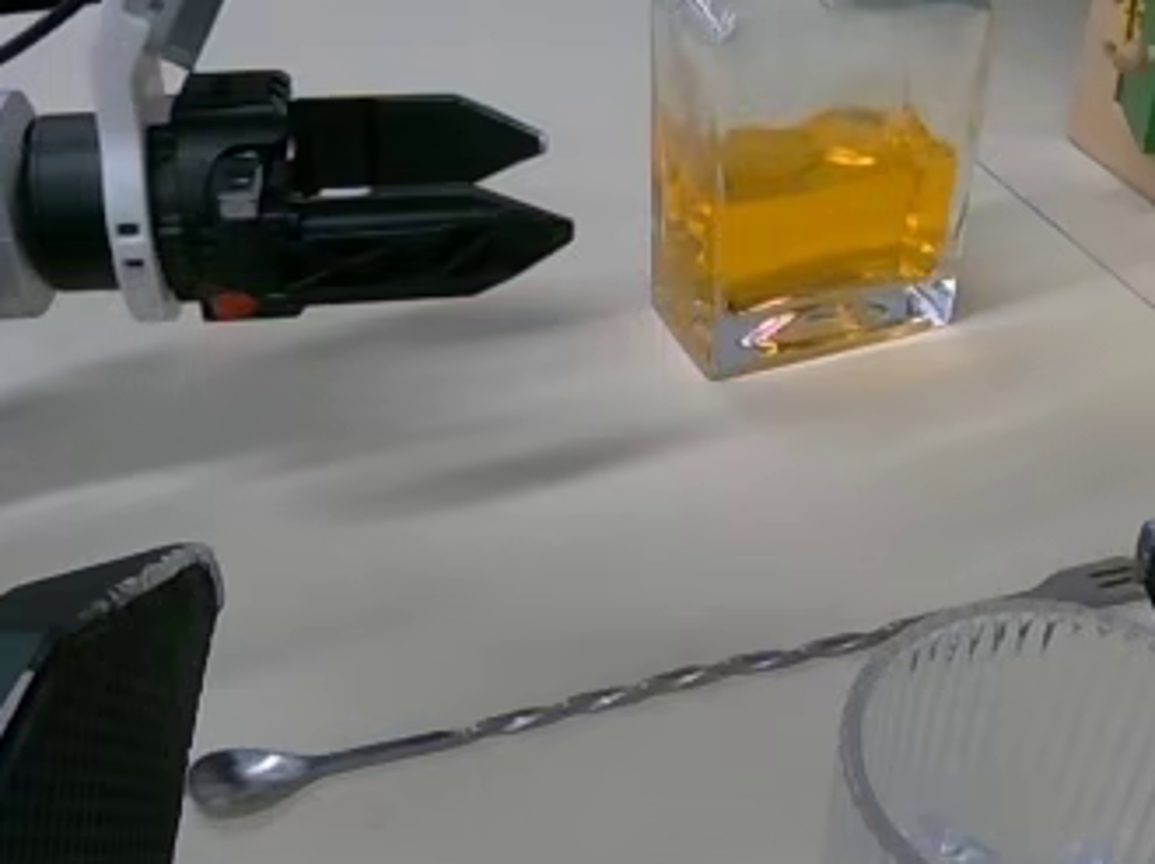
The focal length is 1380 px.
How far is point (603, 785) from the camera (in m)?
0.322
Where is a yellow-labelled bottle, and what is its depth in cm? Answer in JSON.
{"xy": [820, 57], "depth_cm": 39.4}
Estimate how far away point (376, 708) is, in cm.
34.1
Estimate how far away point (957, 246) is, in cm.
43.9
